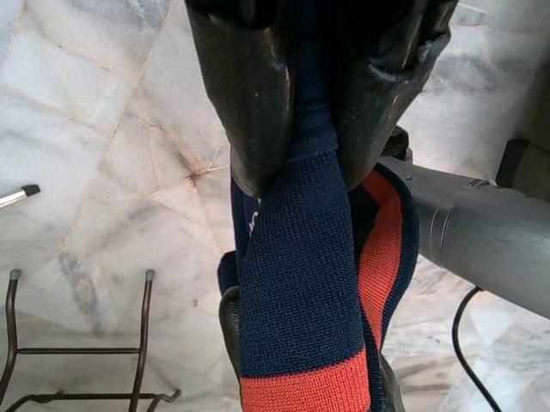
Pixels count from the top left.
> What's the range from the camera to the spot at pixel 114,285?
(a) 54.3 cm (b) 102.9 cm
b
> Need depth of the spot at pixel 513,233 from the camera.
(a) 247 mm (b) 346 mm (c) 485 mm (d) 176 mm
a
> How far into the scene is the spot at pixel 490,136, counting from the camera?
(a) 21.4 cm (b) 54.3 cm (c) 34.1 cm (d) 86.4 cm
d
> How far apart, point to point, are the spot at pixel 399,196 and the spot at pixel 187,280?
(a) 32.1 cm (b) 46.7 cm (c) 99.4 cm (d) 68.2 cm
c
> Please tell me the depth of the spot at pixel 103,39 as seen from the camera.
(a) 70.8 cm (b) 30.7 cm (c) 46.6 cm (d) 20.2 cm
a
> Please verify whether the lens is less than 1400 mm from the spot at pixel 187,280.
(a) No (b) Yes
b
